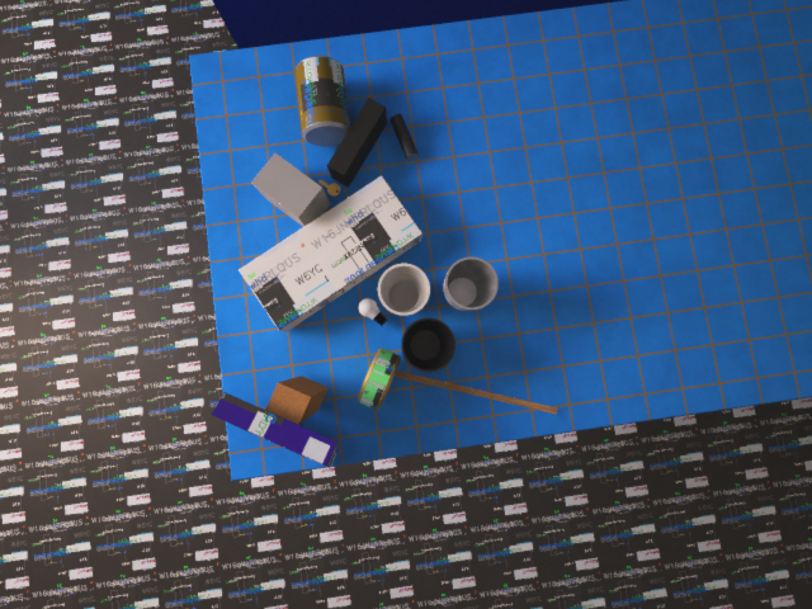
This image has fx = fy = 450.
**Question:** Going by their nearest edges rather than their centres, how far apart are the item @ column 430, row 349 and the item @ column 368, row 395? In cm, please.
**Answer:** about 1.0 centimeters

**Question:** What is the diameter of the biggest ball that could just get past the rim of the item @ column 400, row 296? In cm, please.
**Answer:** about 6.5 centimeters

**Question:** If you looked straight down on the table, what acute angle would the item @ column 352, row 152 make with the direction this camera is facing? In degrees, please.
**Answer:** about 26°

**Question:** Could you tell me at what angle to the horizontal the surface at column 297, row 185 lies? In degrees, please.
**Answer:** about 0°

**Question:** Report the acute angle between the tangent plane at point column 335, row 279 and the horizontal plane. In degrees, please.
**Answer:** about 0°

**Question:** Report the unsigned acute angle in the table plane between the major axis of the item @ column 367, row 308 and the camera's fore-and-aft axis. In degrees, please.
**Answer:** about 52°

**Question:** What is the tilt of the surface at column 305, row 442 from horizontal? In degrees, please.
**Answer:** about 17°

